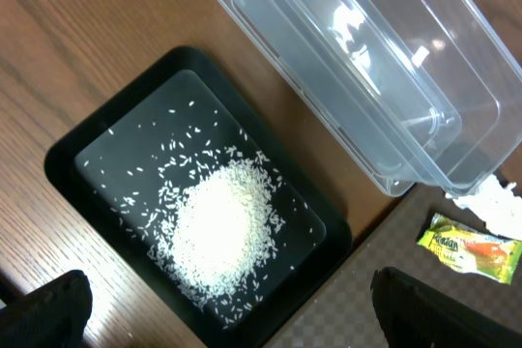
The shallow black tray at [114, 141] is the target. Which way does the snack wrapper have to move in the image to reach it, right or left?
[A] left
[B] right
[A] left
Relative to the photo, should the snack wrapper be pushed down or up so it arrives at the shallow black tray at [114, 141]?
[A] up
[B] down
[A] up
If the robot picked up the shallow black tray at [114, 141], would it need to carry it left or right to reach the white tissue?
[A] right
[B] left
[A] right
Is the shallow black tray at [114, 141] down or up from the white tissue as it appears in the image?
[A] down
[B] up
[B] up
